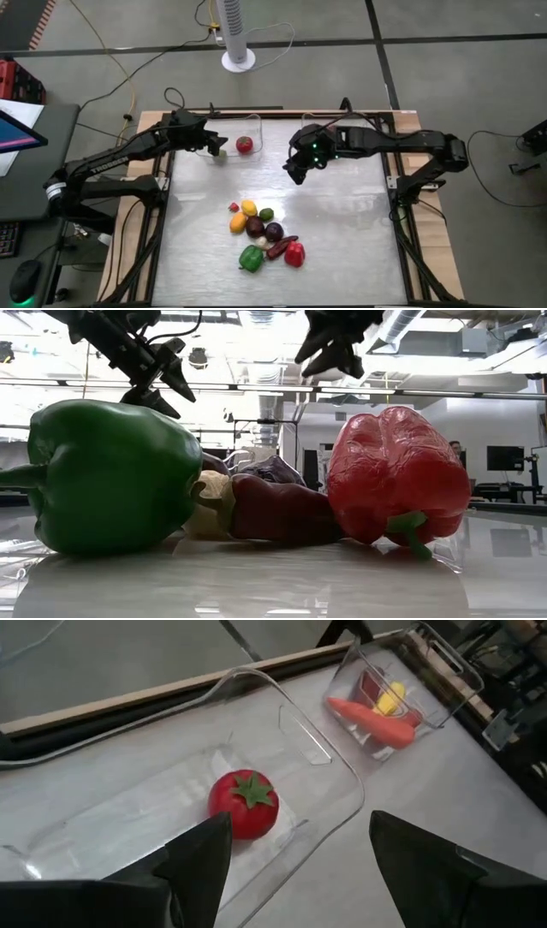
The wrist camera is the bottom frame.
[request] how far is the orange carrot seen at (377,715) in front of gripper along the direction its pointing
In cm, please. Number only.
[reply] 32.9
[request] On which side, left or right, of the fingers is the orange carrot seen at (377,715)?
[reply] right
